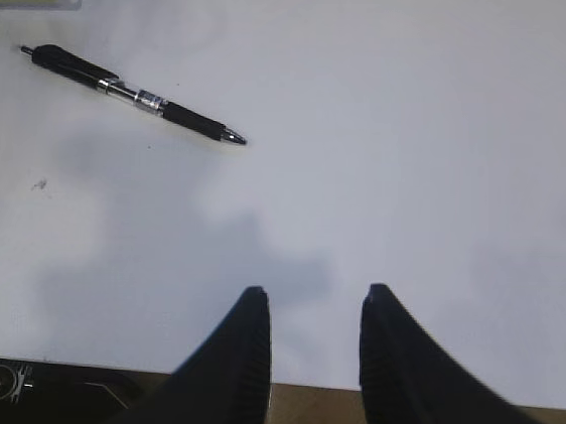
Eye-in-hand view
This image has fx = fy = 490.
> how far left-right is the black pen relative to the hand
Left by 15.4 cm.
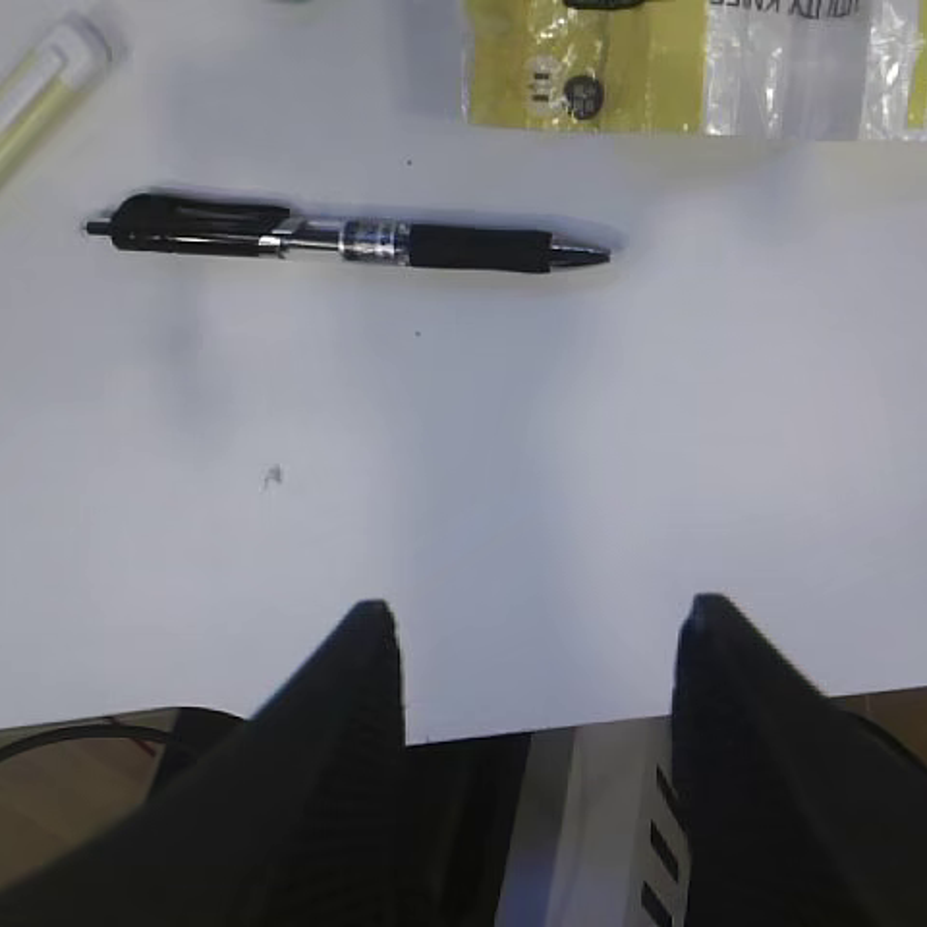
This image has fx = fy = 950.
> how far left-right is the pen at x=165, y=223 relative to the hand
Left by 9.7 cm.
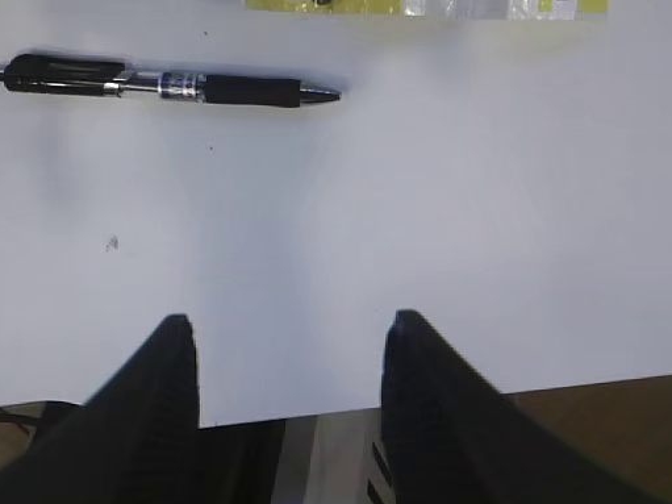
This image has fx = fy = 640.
> how far left-right is the pen at x=30, y=73 relative to the hand
Left by 10.1 cm.
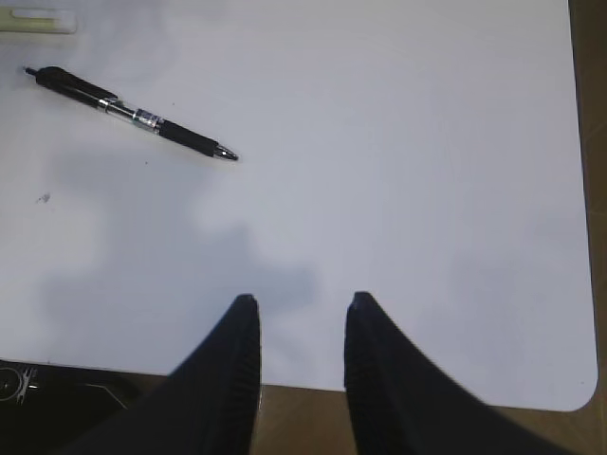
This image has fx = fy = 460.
> how far left-right is the black pen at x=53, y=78 relative to the hand
Left by 15.5 cm.
